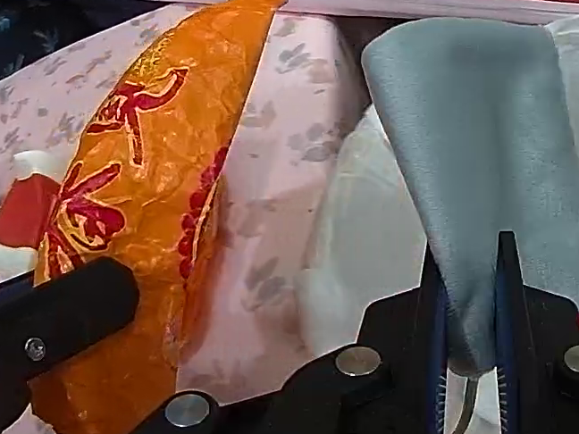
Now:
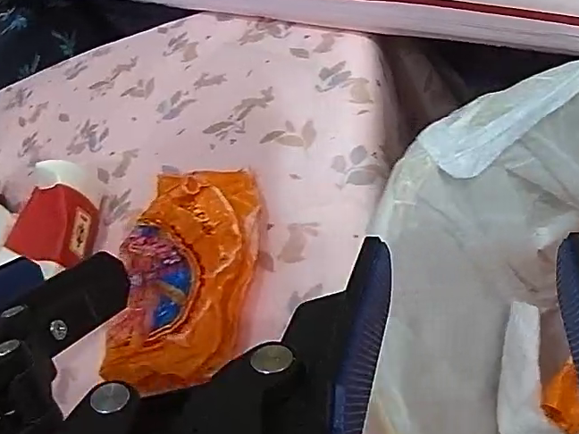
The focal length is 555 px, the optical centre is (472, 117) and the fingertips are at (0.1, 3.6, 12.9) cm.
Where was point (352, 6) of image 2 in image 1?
out of view
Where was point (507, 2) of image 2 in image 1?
out of view
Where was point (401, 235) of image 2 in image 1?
[350, 207]
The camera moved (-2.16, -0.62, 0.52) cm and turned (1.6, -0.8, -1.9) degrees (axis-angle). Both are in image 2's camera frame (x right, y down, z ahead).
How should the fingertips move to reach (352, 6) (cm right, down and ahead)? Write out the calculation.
Same point in image 1: out of view, so can't triangulate
Depth by eye: about 34.5 cm
Right of the camera: about -7.7 cm
Down from the camera: about -7.1 cm
From the fingertips = (right, down, depth) - fingertips = (-7.7, -7.1, 34.5) - (0.1, 3.6, 12.9) = (-7.8, -10.7, 21.6) cm
Between the fingers? no
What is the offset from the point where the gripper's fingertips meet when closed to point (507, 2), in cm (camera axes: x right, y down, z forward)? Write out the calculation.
Same point in image 1: out of view, so can't triangulate
Depth by eye: about 30.6 cm
Right of the camera = (x - centre x) * depth / focal length = (507 - 472) * 30.6 / 555 = 1.9 cm
Down from the camera = (y - centre y) * depth / focal length = (2 - 117) * 30.6 / 555 = -6.3 cm
From the fingertips = (right, down, depth) - fingertips = (1.9, -6.3, 30.6) - (0.1, 3.6, 12.9) = (1.8, -9.9, 17.7) cm
Between the fingers? no
